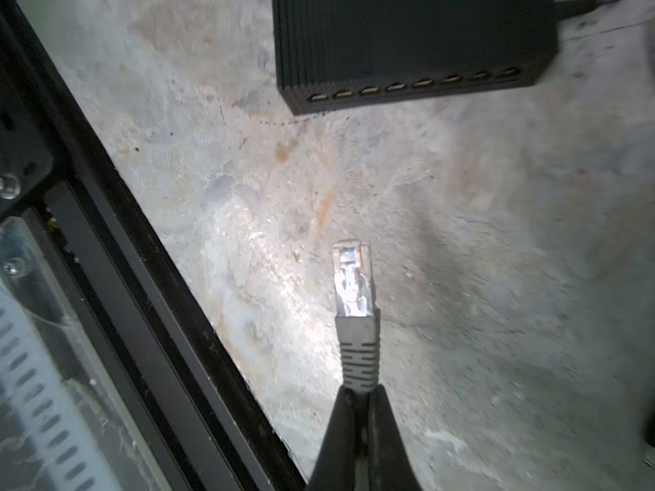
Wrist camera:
Prompt: checking depth order, pixel (x=106, y=185) or pixel (x=518, y=217) nearer the camera?
Response: pixel (x=518, y=217)

Prompt: How far is pixel (x=405, y=250) from where the picture was taken in cm? Roughly is fine. Write numbers in words.
Response: sixteen centimetres

Prompt: Say how much deeper pixel (x=34, y=28) sits than pixel (x=549, y=433). (Unit: cm) Roughly is fine. Write numbers in words.
Response: eight centimetres

Prompt: Estimate the camera's range to pixel (x=376, y=174). (Unit: cm) Roughly is fine. Write numbers in words.
Response: sixteen centimetres

Prompt: Can you tell how far pixel (x=619, y=153) is from the camera in cm? Roughly is fine. Write numbers in words.
Response: thirteen centimetres

Prompt: Q: distance between pixel (x=376, y=174) and pixel (x=549, y=433) in cm? Roughly is fine. Write numbers in words.
Response: seventeen centimetres

Prompt: Say how far pixel (x=405, y=250) is from pixel (x=518, y=217). (Unit: cm) Roughly is fine. Write numbers in words.
Response: seven centimetres

